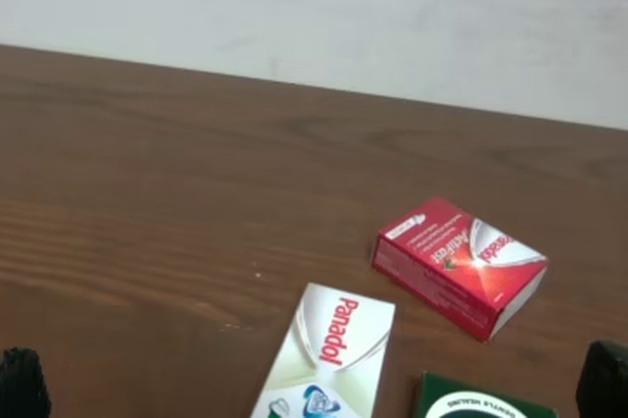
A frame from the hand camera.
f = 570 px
The depth at the red Panadol box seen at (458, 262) is 34.0 centimetres.
The lateral correction needed for the red Panadol box is to the right.
